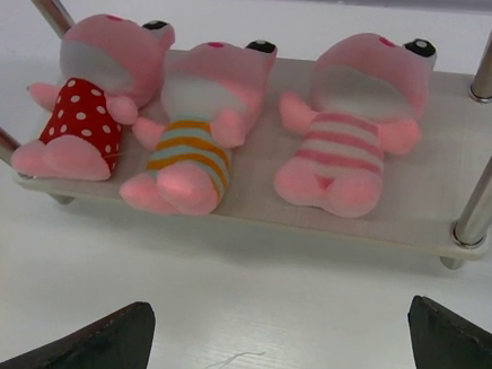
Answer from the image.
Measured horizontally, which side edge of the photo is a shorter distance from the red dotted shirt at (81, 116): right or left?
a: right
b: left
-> b
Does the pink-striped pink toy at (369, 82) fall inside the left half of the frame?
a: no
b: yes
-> a
